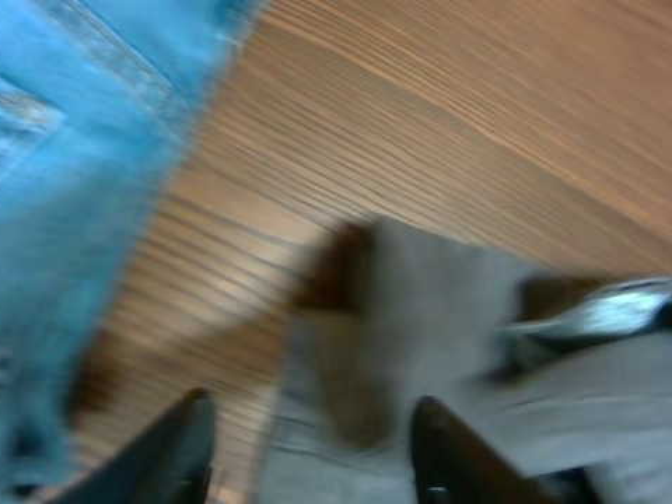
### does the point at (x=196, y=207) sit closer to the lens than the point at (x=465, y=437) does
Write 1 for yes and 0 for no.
0

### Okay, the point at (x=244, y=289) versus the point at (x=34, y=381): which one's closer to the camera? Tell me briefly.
Should be the point at (x=34, y=381).

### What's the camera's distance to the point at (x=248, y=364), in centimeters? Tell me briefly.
Roughly 20 centimetres.

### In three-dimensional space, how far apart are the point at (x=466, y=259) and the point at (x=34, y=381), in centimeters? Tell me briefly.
roughly 20 centimetres

